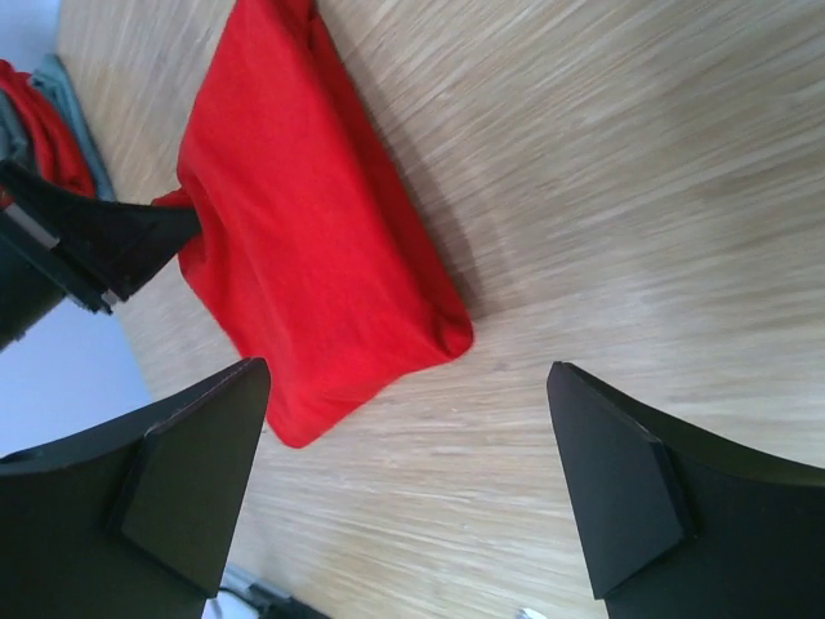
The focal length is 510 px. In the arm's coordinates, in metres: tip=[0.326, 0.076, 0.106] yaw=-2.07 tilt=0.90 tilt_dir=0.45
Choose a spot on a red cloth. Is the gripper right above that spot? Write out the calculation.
Red cloth: at (313, 263)
Where the gripper would land: (565, 293)
Error right in the picture ≈ -0.126 m
Error up in the picture ≈ -0.009 m (as if seen from straight overhead; perspective puts the point's pixel above the landing spot)
Picture right, in the arm's axes = (cos(yaw), sin(yaw)) = (cos(-2.07), sin(-2.07)) = (-0.479, -0.878)
Picture up, in the arm's axes = (-sin(yaw), cos(yaw)) = (0.878, -0.479)
Move = error right × picture right + error up × picture up = -0.126 × (-0.479, -0.878) + (-0.009) × (0.878, -0.479) = (0.052, 0.115) m
Target = tip + move = (0.326, 0.076) + (0.052, 0.115) = (0.378, 0.191) m
Distance to move = √(0.052² + 0.115²) = 0.126 m
Lined up (within 0.02 m)? 0.126 ≥ 0.02, so no
